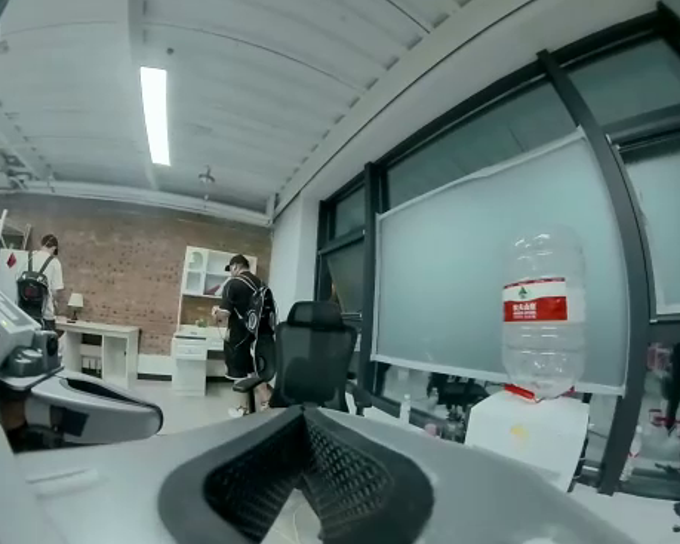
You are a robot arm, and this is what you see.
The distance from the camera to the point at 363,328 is 182 cm.
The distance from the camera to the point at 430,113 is 152 cm.
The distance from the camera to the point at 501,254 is 113 cm.
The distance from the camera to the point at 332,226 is 273 cm.
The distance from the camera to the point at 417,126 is 166 cm.
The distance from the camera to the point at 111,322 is 197 cm.
